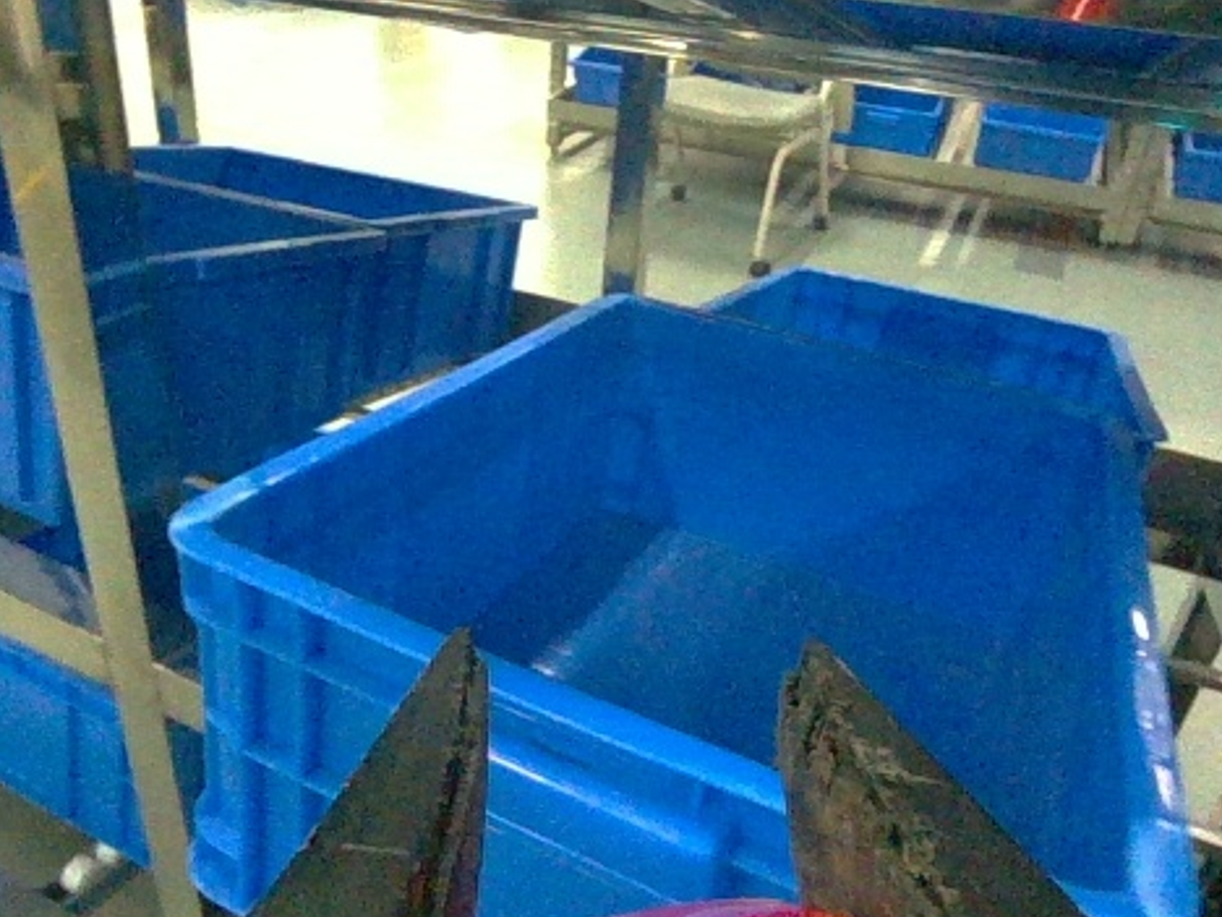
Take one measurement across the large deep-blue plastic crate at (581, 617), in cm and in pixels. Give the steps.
Physical size ≈ 36.2 cm
Edge pixels: (190, 610), (1153, 629)
Apparent size = √((1153 - 190)² + (629 - 610)²) = 963 px
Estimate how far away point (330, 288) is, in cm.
87.8
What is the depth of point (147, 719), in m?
0.60
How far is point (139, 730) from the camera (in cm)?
61.5
